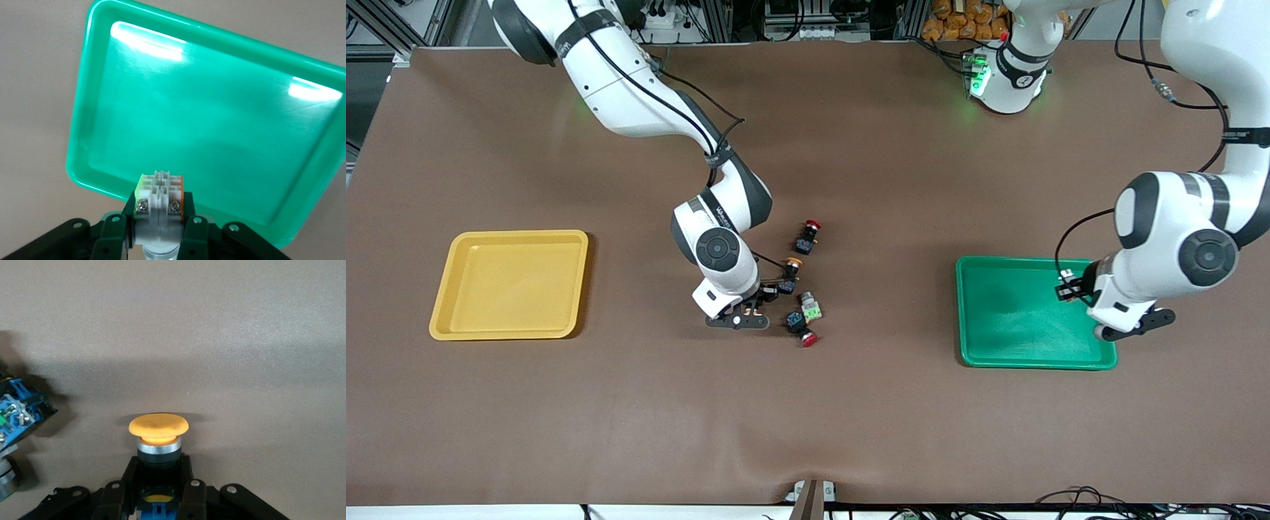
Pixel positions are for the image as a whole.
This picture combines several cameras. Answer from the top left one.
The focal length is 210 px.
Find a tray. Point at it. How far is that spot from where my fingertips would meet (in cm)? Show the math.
Where the fingertips would meet: pixel (161, 211), depth ≈ 16.4 cm
Tray: pixel (216, 124), depth ≈ 27.7 cm
Ahead = object depth - fingertip depth = 27.7 - 16.4 = 11.3 cm
Right of the fingertips ≈ 6.6 cm
Down from the fingertips ≈ -7.2 cm
Distance = sqrt(ahead^2 + right^2 + down^2) = sqrt(11.3^2 + 6.6^2 + (-7.2)^2) = 14.9 cm
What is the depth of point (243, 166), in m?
0.29
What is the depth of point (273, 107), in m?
0.26
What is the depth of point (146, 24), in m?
0.24
